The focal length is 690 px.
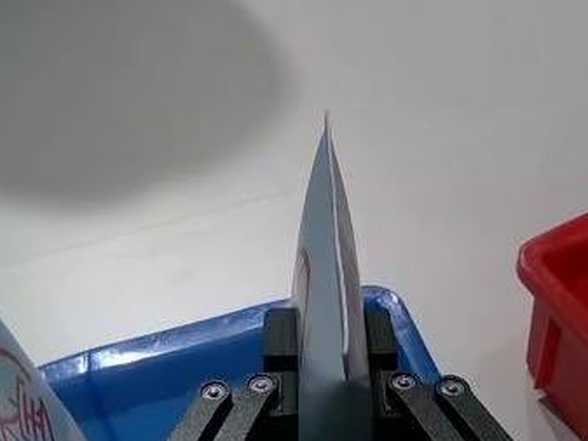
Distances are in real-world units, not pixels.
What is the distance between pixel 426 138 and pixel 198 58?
22.3 centimetres

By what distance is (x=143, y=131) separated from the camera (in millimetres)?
509

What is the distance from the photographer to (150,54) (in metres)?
0.59

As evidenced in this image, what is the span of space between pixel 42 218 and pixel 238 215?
130mm

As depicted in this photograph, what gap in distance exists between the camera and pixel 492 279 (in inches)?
15.36

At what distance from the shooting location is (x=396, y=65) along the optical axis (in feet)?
1.79

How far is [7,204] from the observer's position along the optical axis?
46.5 cm

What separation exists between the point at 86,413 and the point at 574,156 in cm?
34.5

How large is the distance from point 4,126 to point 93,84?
79 millimetres

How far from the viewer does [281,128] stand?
0.51m

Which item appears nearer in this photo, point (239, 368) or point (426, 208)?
point (239, 368)

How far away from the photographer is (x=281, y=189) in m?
0.46

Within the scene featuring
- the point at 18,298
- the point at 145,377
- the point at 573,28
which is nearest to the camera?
the point at 145,377

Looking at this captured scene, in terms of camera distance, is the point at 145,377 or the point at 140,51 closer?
the point at 145,377

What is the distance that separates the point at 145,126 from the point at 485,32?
0.30m

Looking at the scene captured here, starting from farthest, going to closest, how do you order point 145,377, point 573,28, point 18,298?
1. point 573,28
2. point 18,298
3. point 145,377

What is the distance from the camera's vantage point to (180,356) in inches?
11.23

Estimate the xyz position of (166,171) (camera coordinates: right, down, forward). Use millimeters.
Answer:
(-88, -34, 476)

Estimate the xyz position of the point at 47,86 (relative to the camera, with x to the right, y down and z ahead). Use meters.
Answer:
(-0.207, -0.113, 0.569)

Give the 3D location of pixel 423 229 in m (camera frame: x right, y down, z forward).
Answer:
(0.079, 0.005, 0.421)

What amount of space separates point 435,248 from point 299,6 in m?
0.33

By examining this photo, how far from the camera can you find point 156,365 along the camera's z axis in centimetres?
28.4
